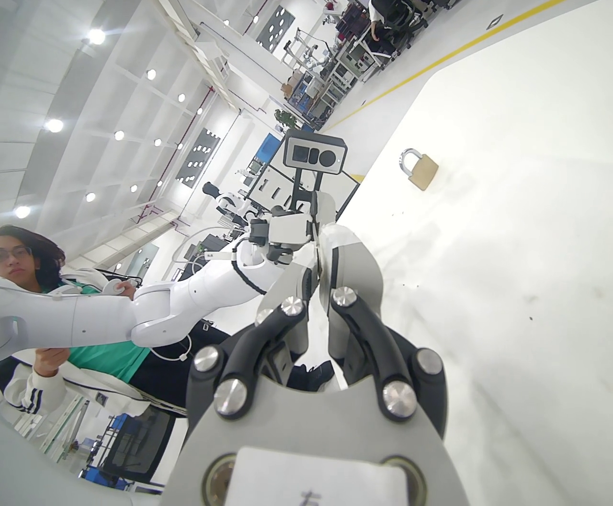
Measured from the camera, the farther of the padlock seen at (421, 169) and the spot at pixel (79, 358) is the spot at pixel (79, 358).
Between the spot at pixel (463, 24) and the spot at pixel (231, 106), the one closer to the camera is the spot at pixel (463, 24).
The spot at pixel (118, 109) appears at a camera distance of 12.1 ft.
